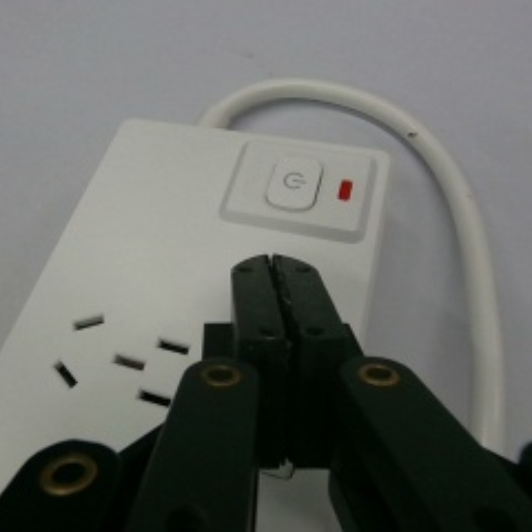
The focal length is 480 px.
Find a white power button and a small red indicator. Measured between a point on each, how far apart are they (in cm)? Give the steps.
White power button: at (298, 171), depth ≈ 13.2 cm
Small red indicator: at (346, 182), depth ≈ 12.9 cm
Gap in the image plane ≈ 1.3 cm
Depth gap = 13.2 - 12.9 = 0.3 cm
Distance = √(gap in the image plane² + depth gap²) = √(1.3² + 0.3²) = 1.3 cm
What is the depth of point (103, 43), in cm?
21.8
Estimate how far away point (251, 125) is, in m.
0.179
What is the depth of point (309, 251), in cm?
12.2
